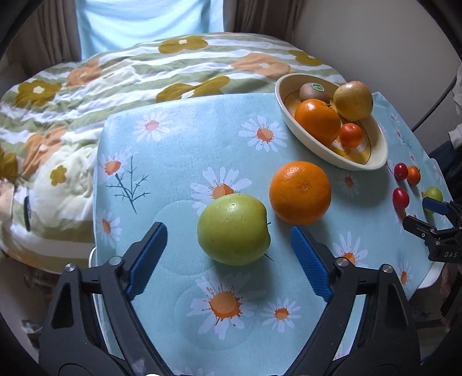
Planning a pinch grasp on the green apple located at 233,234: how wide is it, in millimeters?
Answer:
~48 millimeters
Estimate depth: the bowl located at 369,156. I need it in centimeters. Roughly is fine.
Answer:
~21 centimeters
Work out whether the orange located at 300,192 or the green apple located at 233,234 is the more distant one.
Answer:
the orange
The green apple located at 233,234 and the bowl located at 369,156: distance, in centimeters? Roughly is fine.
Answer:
~24 centimeters
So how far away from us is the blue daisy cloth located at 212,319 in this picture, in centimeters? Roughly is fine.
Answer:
~11 centimeters
